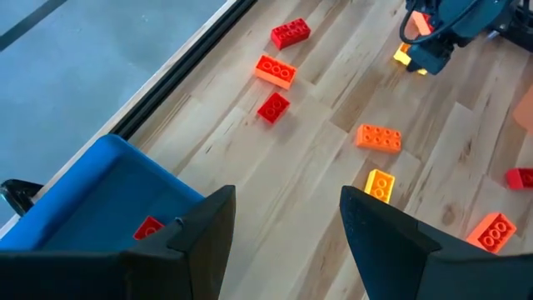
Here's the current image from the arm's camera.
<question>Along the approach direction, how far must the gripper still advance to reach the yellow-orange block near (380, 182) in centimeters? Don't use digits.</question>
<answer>Twenty-seven centimetres</answer>
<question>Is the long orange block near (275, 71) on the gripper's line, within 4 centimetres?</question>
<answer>Yes</answer>
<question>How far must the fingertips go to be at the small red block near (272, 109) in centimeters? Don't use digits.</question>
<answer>Thirty-two centimetres</answer>
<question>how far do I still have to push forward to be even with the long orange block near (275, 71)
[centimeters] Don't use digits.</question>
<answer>Thirty-seven centimetres</answer>
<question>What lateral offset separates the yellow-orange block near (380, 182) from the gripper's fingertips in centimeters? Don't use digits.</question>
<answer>Right: sixteen centimetres</answer>
